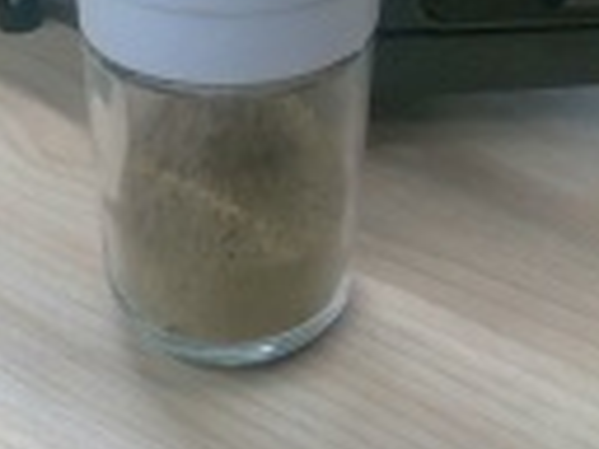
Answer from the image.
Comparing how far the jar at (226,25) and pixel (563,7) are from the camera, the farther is pixel (563,7).
